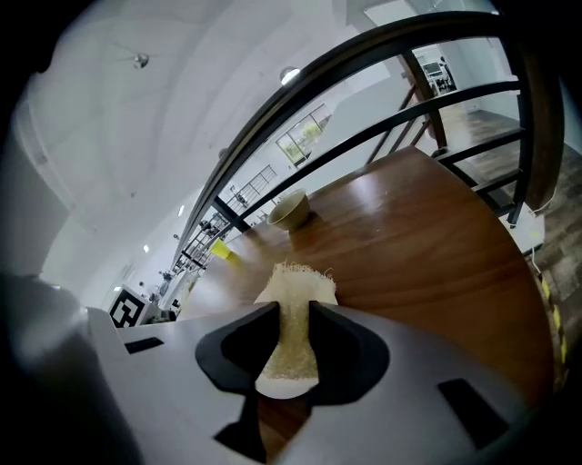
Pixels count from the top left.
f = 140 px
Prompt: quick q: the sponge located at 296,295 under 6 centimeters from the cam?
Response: no

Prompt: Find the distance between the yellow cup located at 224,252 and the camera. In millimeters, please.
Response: Around 554 millimeters.

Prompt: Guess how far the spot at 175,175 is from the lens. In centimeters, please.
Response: The depth is 331 centimeters.

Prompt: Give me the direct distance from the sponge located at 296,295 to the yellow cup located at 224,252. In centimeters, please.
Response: Around 54 centimeters, point to point.

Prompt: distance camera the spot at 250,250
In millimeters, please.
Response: It's about 423 millimeters away.

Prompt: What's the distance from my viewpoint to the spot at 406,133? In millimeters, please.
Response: I'd estimate 1174 millimeters.

